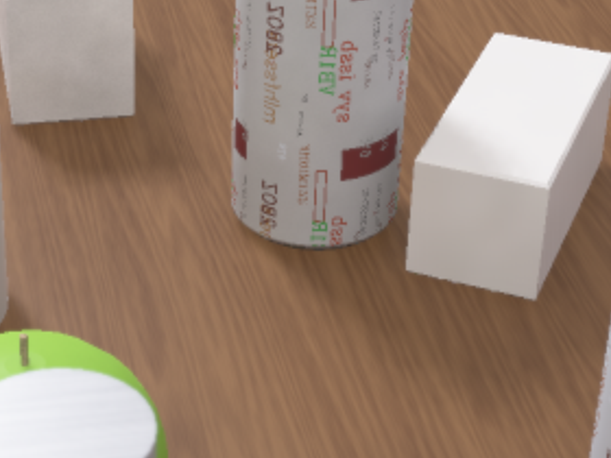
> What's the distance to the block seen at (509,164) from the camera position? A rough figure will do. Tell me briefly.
Estimated at 71 cm.
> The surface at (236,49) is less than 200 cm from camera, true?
yes
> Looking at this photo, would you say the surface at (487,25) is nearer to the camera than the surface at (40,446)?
no
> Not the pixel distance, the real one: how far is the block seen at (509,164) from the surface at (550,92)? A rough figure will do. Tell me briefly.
6 cm
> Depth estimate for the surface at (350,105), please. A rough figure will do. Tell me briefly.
The surface at (350,105) sits about 72 cm away.
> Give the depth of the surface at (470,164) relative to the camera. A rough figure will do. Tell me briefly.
About 71 cm.
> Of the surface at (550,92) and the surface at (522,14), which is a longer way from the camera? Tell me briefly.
I'd go with the surface at (522,14).
